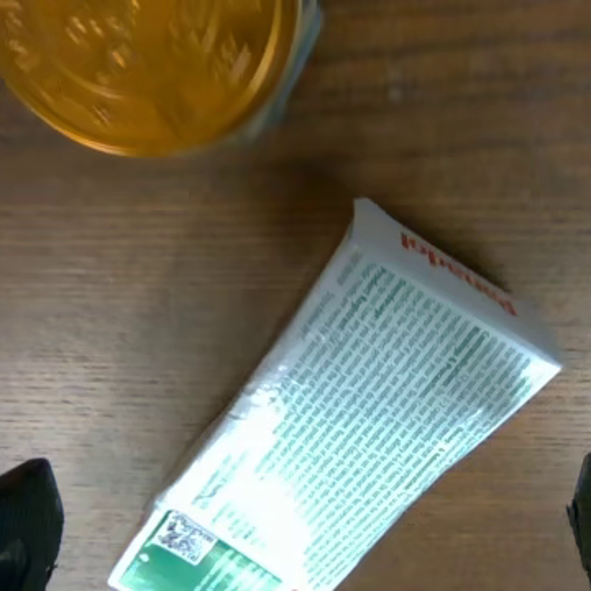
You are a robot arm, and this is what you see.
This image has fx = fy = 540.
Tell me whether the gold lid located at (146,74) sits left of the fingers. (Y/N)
Y.
